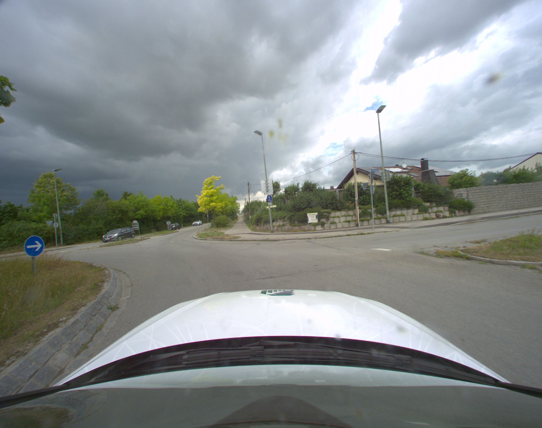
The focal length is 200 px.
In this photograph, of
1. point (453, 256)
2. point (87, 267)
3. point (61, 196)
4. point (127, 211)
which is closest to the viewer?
point (453, 256)

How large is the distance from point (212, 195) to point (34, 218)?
737 inches

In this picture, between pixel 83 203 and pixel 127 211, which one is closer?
pixel 83 203

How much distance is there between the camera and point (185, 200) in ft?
216

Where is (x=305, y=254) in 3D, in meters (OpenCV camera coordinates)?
(1.11, 1.48, 7.23)

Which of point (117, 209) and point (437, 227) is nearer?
point (437, 227)

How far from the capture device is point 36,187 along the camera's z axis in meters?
24.8

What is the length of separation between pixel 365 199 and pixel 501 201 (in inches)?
452

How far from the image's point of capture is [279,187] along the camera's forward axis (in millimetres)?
23400

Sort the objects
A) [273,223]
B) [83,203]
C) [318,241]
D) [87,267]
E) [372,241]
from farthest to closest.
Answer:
[83,203] > [273,223] > [318,241] > [372,241] > [87,267]

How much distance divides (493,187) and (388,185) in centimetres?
831

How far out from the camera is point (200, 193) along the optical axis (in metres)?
29.9

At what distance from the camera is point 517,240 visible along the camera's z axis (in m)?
5.98

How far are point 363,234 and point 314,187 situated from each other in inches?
286

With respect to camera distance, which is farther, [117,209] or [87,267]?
[117,209]

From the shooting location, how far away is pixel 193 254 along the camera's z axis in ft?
29.8

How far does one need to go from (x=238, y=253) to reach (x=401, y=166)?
126 feet

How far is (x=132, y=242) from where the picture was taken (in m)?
18.5

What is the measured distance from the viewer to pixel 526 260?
14.9ft

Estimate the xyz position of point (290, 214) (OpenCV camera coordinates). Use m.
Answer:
(1.29, 0.14, 16.79)

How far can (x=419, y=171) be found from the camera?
3290 cm

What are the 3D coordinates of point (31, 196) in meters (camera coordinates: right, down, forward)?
(-29.05, -1.90, 24.18)

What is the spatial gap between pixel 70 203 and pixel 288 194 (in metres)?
30.0
